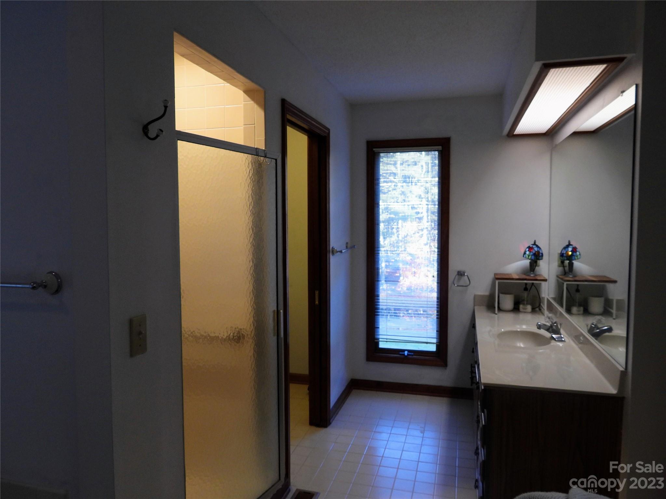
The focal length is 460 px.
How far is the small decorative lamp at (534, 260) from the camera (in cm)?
345.6
